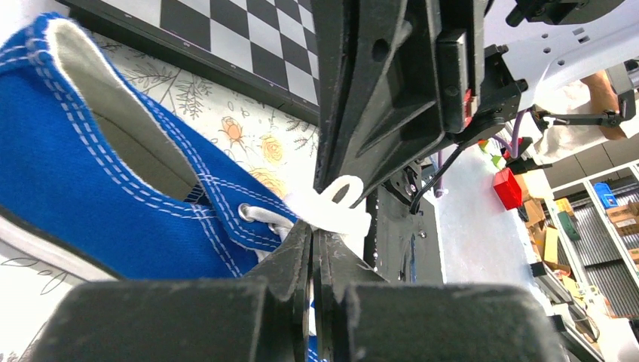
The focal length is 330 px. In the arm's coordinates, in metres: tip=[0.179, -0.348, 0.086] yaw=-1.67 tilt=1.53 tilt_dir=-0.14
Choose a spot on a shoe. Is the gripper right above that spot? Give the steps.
Shoe: pixel (125, 195)
Spot straight below the gripper: (230, 270)
Gap right in the image: about -0.074 m
Gap up in the image: about -0.009 m (measured in the arm's xy plane; from this camera angle, the point appears above the landing spot)
Image right, in the arm's axes = (cos(yaw), sin(yaw)) = (cos(-1.67), sin(-1.67)) = (-0.099, -0.995)
Image up, in the arm's axes = (-sin(yaw), cos(yaw)) = (0.995, -0.099)
Move = gap right * image right + gap up * image up = -0.074 * (-0.099, -0.995) + (-0.009) * (0.995, -0.099) = (-0.002, 0.075) m
New position = tip + move = (0.179, -0.348) + (-0.002, 0.075) = (0.177, -0.273) m
Length of the move = sqrt((-0.002)^2 + 0.075^2) = 0.075 m
Lined up (within 0.02 m)? 0.075 >= 0.02, so no
